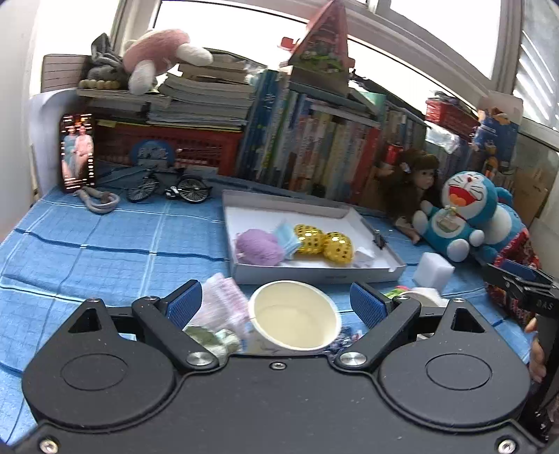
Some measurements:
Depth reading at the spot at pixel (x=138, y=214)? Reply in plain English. The depth is 40.6 centimetres.
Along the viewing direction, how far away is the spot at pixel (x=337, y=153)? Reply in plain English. Maybe 69.4 centimetres.
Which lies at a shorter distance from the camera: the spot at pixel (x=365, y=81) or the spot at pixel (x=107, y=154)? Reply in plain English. The spot at pixel (x=107, y=154) is nearer.
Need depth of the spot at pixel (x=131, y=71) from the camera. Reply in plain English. I'd say 42.9 centimetres.
